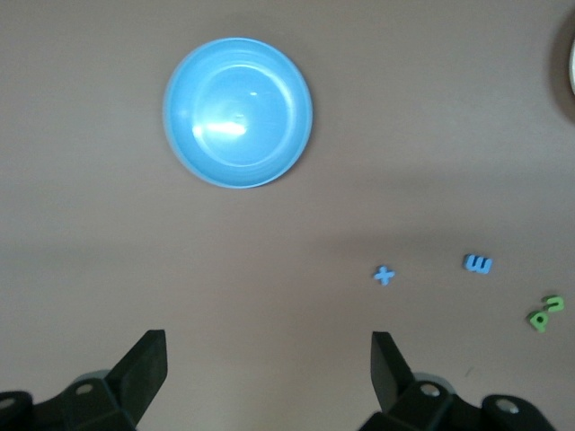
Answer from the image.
Which direction, right or left, would a robot push the blue plate @ <238, 111> to get it to the cross?

right

which vertical way in the frame should the gripper move to line up with the blue plate @ <238, 111>?

up

Determine whether the blue plate @ <238, 111> is down or up from the cross in the image.

up

Would the fingertips stop short of being level with the blue plate @ <238, 111> if the gripper moved 80 cm the way it points? True or false?

false

